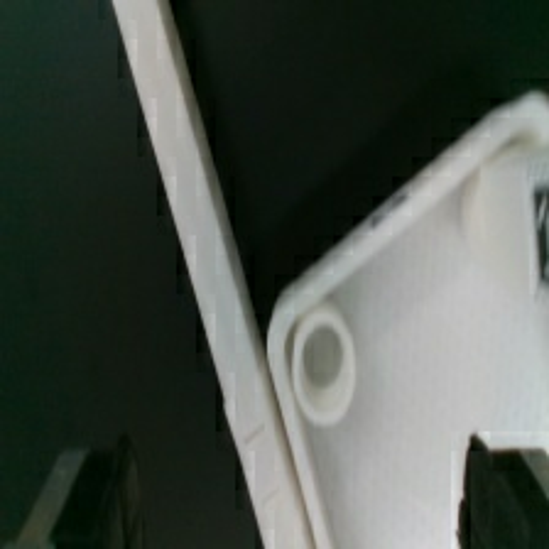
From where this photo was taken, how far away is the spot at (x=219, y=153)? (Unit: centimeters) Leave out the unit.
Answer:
22.0
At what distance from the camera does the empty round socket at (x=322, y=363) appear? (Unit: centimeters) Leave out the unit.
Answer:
21.3
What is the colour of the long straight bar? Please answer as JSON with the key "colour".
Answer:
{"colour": "white"}
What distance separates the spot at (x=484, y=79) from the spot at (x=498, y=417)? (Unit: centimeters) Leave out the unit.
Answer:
10.4
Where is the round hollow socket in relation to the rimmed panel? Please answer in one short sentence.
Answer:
The round hollow socket is inside a corner of the rimmed panel.
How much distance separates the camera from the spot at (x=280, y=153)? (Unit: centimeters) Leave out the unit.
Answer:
21.7
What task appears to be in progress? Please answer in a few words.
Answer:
Possibly assembling a piece of furniture.
